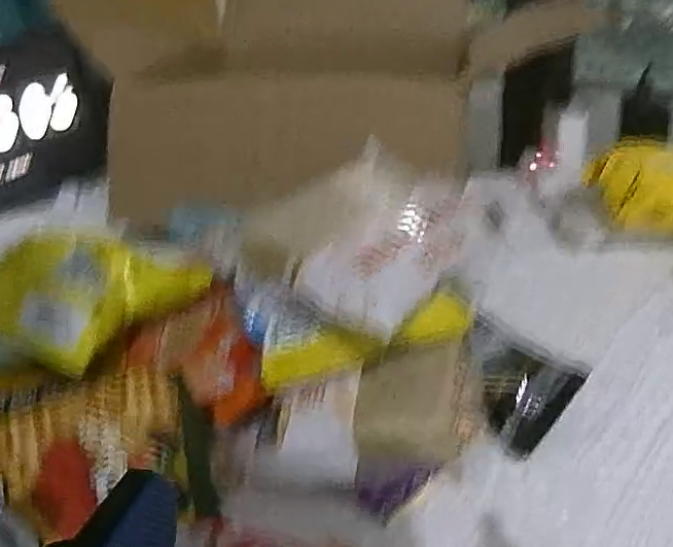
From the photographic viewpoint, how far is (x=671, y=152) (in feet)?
1.469

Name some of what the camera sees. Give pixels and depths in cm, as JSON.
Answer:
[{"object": "table", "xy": [621, 474], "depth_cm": 26.4}, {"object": "box", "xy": [297, 100], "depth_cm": 43.1}]

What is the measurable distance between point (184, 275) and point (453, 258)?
0.159 meters

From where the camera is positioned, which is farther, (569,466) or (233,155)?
(233,155)

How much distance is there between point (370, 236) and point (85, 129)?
475 mm

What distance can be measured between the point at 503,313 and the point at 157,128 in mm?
281

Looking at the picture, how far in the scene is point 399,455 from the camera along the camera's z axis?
25.8cm

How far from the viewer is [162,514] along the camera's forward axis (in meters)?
0.106

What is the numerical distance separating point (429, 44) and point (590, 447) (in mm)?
466

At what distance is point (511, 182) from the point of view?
1.921ft

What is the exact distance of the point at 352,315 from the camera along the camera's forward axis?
0.813ft

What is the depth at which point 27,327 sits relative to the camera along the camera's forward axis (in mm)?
271

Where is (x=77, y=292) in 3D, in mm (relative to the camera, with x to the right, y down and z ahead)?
(-125, 8, 287)

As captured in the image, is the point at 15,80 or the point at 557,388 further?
the point at 15,80

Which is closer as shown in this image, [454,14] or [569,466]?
[569,466]

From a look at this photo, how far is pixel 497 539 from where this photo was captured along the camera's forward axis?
0.800ft

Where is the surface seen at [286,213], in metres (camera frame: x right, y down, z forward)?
(-0.024, -0.028, 0.296)

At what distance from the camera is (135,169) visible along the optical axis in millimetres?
461
